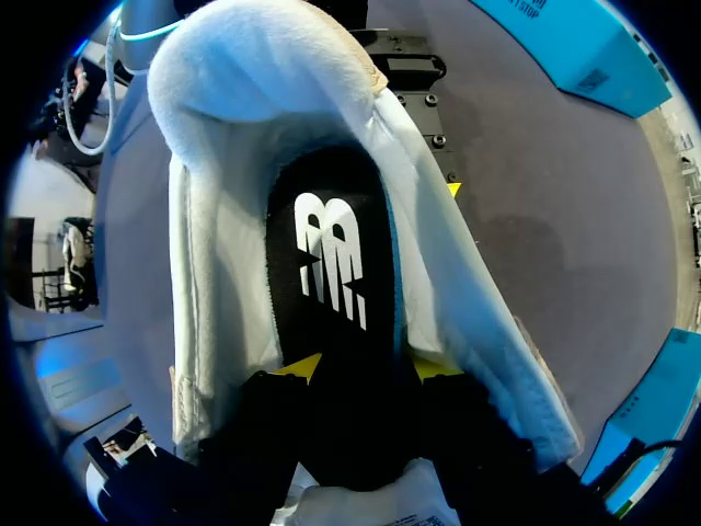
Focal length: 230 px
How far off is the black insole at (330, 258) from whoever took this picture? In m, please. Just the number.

0.096

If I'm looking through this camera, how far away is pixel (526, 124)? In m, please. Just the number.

0.123

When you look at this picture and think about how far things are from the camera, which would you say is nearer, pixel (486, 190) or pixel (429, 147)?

pixel (429, 147)

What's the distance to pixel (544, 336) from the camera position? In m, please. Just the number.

0.125

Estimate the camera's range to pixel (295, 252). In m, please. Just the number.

0.096

